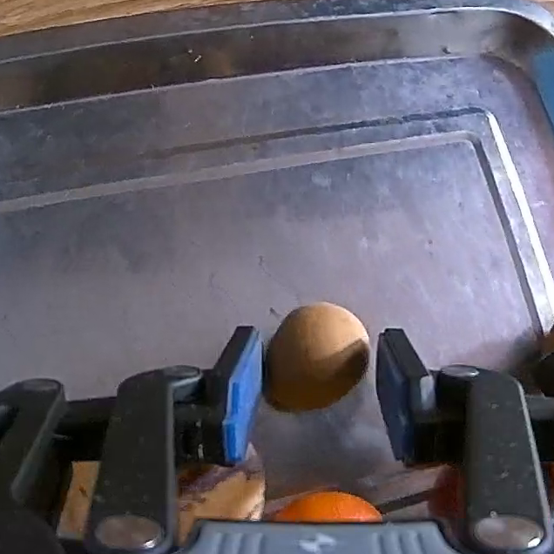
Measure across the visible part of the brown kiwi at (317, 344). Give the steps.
True span ≈ 2.7 cm
Endpoints: (313, 410), (321, 301)
Span in the image = √((321 - 313)² + (410 - 301)²) = 109 px
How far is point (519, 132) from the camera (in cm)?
22.1
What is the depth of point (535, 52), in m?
0.23
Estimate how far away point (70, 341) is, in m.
0.17
